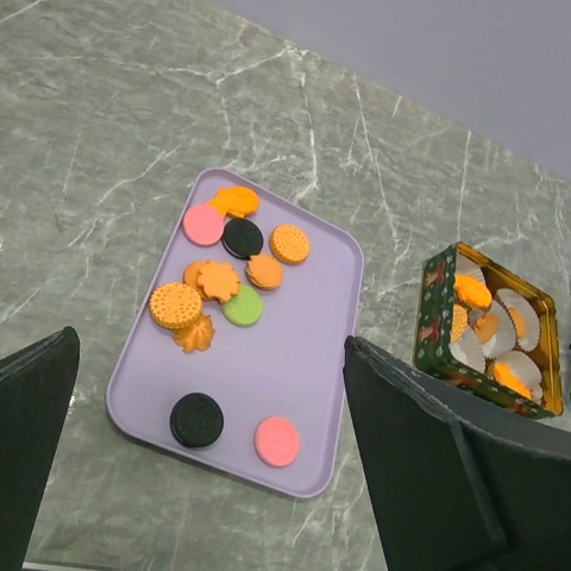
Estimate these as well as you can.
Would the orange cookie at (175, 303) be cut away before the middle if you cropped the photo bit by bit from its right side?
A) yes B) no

B

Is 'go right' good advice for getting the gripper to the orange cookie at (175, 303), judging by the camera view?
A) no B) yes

A

